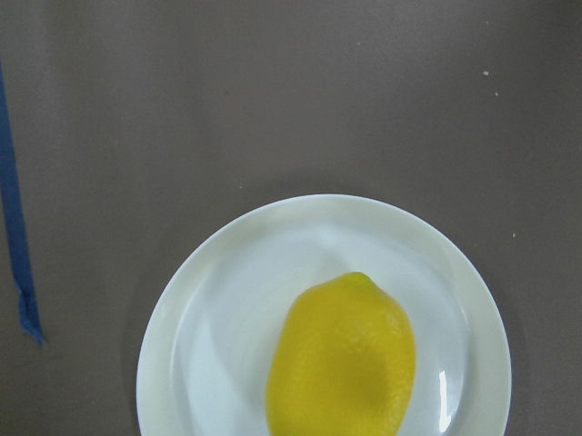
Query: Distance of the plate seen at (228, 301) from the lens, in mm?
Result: 224
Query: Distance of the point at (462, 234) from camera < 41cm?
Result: Yep.
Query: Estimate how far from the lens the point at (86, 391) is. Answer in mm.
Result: 227
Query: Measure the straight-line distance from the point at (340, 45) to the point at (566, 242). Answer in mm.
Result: 156
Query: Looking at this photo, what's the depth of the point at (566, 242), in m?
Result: 0.230
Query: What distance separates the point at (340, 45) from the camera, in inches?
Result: 9.1
